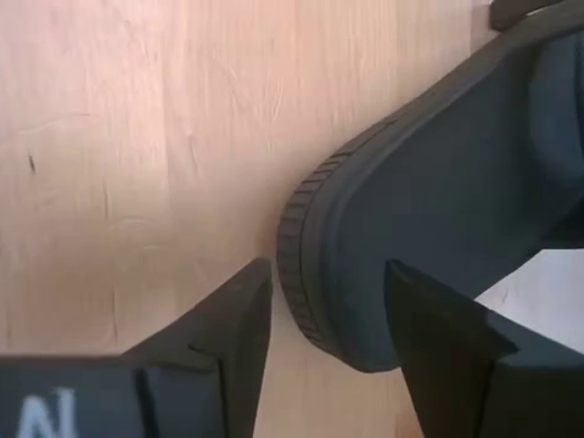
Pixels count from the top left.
Q: Which one is more distant from the lens: the point at column 245, row 348 or the point at column 448, row 191?
Options: the point at column 245, row 348 | the point at column 448, row 191
A: the point at column 448, row 191
Q: Determine the additional camera distance of the point at column 387, row 406 over the point at column 90, row 46.
Options: 4.1 inches | 6.3 inches | 1.8 inches | 2.7 inches
A: 2.7 inches
Q: Who's farther from the camera here, the point at column 476, row 275 or the point at column 302, row 258?
Options: the point at column 476, row 275 | the point at column 302, row 258
A: the point at column 476, row 275
Q: What's the z-distance of the point at column 285, row 113 from the camera?
Options: 3.5 inches | 8.0 inches | 5.3 inches | 12.2 inches
A: 5.3 inches
